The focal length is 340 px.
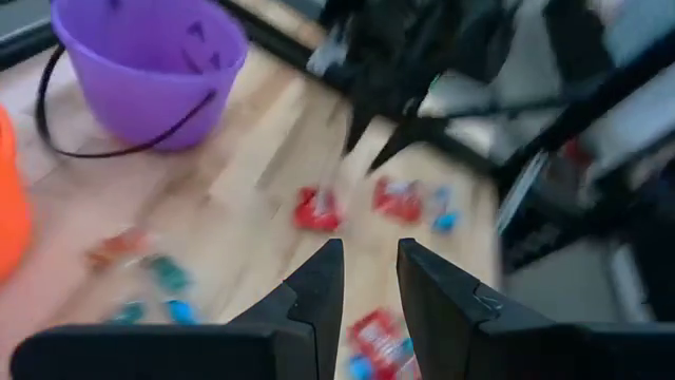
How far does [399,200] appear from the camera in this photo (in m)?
0.55

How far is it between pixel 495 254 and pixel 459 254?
0.08 metres

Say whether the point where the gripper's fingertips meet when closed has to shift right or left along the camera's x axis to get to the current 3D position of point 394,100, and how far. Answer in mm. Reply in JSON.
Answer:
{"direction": "right", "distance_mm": 44}

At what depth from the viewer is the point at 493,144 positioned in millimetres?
787

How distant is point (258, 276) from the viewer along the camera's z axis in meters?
0.39

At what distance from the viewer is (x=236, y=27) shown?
16.27 inches

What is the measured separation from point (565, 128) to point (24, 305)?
0.74 m

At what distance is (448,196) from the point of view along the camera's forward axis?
0.62 meters

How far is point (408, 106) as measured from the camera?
379 millimetres

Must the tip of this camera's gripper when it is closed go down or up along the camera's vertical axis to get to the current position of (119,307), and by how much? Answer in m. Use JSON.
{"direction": "down", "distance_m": 0.089}

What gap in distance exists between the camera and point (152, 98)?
335 mm

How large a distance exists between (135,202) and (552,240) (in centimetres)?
79.3

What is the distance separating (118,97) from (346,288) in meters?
0.33

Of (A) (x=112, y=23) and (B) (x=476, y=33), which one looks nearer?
(B) (x=476, y=33)

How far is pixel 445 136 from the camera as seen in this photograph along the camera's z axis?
2.307ft

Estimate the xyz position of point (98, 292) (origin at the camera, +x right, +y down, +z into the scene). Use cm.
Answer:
(-22.7, 9.4, 31.8)

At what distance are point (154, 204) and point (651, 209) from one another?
836 mm

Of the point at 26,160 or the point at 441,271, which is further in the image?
the point at 26,160

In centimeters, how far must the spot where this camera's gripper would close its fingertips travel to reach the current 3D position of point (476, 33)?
26.9

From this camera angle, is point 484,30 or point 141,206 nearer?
point 484,30

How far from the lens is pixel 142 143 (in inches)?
15.58

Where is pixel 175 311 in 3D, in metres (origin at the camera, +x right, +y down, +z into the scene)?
(-0.158, 0.114, 0.325)

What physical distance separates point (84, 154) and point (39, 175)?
1.80 inches

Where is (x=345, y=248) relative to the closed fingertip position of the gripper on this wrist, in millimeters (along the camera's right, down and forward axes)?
(-3, 56, 354)

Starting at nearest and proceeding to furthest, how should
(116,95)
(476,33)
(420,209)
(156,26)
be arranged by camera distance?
(476,33), (116,95), (156,26), (420,209)

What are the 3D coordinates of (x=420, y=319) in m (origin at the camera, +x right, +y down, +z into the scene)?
(0.020, 0.031, 0.084)

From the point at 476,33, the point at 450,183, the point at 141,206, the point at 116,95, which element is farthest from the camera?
the point at 450,183
